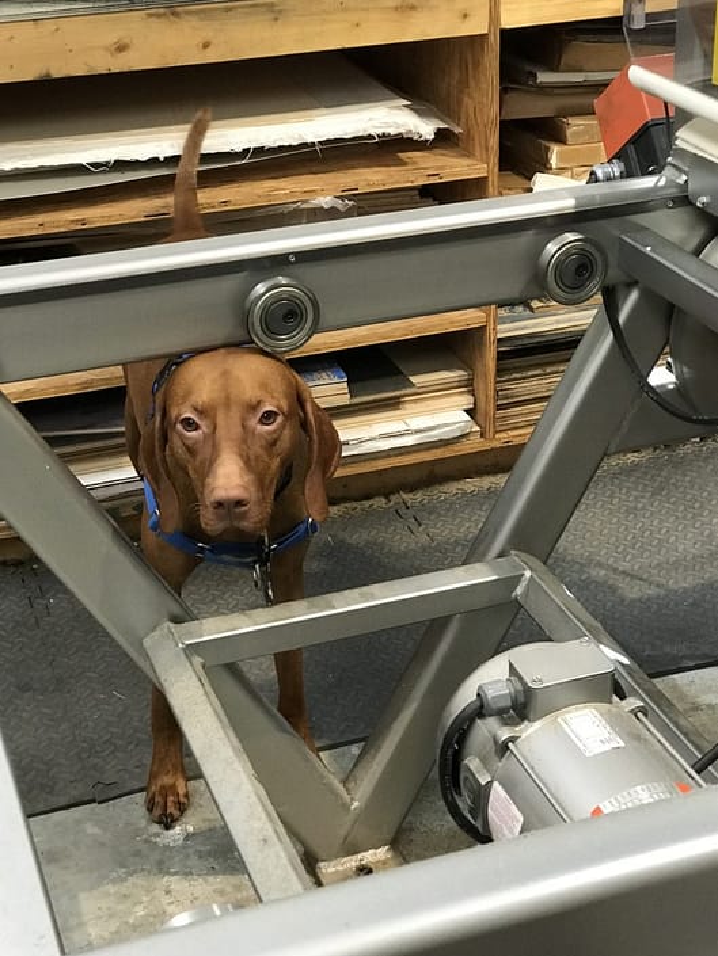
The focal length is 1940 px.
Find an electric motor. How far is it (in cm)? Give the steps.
Location: (550, 743)
Edges: (441, 743), (667, 743)
Apparent span = 667 - 441 = 226 px
Physical span ≈ 21.1 cm
Depth = focal length · physical span / apparent span = 1940 · 21.1 / 226 = 181.1 cm
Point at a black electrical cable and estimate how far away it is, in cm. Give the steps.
Location: (454, 768)
Edges: (459, 711), (471, 838)
Apparent span = √((471 - 459)² + (838 - 711)²) = 128 px
Physical span ≈ 12.8 cm
Depth = focal length · physical span / apparent span = 1940 · 12.8 / 128 = 194.0 cm
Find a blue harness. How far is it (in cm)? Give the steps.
Location: (221, 548)
Edges: (148, 415), (270, 602)
Apparent span = √((270 - 148)² + (602 - 415)²) = 223 px
Physical span ≈ 27.5 cm
Depth = focal length · physical span / apparent span = 1940 · 27.5 / 223 = 239.2 cm
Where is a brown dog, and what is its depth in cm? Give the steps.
Location: (223, 480)
Edges: (168, 822), (206, 111)
Apparent span = √((206 - 168)² + (822 - 111)²) = 712 px
Physical span ≈ 83.6 cm
Depth = focal length · physical span / apparent span = 1940 · 83.6 / 712 = 227.8 cm
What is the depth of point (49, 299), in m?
1.816
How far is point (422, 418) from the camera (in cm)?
312.5
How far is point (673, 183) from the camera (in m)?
1.954
